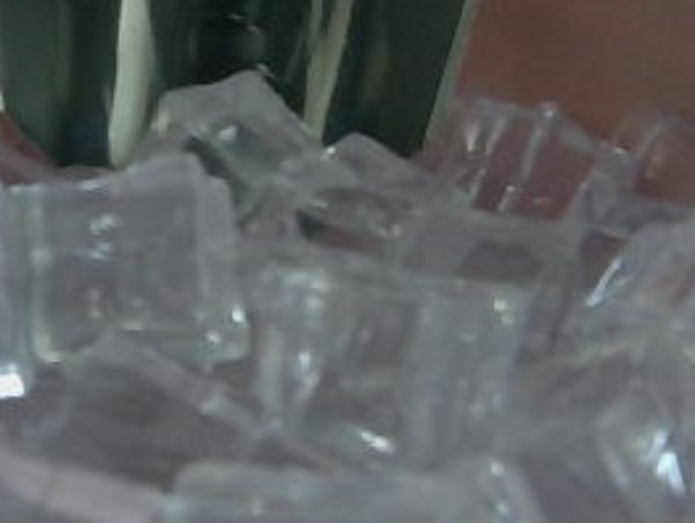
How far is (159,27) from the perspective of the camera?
7.79 inches

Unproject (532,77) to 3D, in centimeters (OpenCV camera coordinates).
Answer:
(3.5, -3.5, 24.1)

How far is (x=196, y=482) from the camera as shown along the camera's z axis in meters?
0.12

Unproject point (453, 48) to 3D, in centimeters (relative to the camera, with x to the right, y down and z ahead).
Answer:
(1.8, -3.7, 21.8)

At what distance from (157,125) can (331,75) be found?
1.23 inches

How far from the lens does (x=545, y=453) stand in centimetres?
13.6

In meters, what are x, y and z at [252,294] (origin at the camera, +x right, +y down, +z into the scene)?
(-0.012, 0.004, 0.151)

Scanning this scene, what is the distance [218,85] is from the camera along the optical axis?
7.80 inches

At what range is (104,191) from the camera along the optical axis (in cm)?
15.3

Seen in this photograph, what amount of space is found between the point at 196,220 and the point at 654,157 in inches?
3.96

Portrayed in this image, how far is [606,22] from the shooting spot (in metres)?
0.23

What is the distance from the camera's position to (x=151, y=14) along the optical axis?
0.645ft

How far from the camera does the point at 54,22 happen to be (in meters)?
0.20

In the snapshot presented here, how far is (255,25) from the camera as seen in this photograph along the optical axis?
0.654 feet
